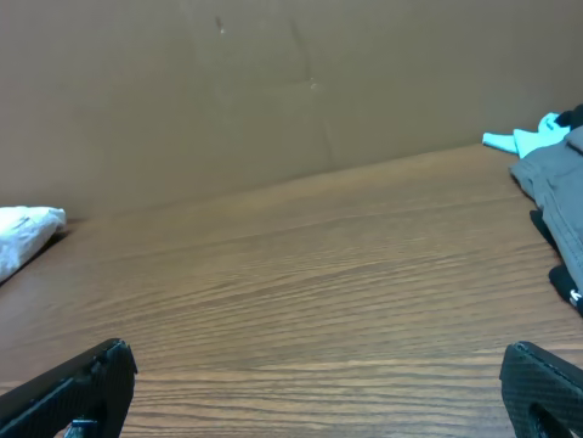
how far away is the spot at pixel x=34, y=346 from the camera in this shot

46.8 centimetres

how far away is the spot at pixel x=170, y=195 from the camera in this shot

72.3 centimetres

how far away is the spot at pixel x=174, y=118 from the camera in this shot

64.1 centimetres

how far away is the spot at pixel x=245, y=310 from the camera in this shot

40.5 centimetres

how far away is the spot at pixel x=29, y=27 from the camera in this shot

60.0 centimetres

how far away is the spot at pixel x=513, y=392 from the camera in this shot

8.7 centimetres

